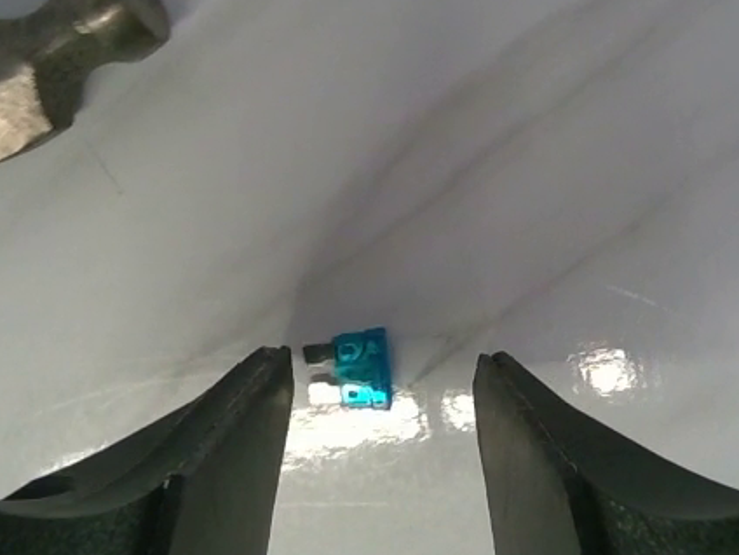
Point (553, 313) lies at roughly 149 mm from the camera.
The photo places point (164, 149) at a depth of 143 mm.
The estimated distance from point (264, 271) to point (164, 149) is 33 mm.
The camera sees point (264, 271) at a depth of 150 mm.
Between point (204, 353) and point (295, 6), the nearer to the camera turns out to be point (295, 6).
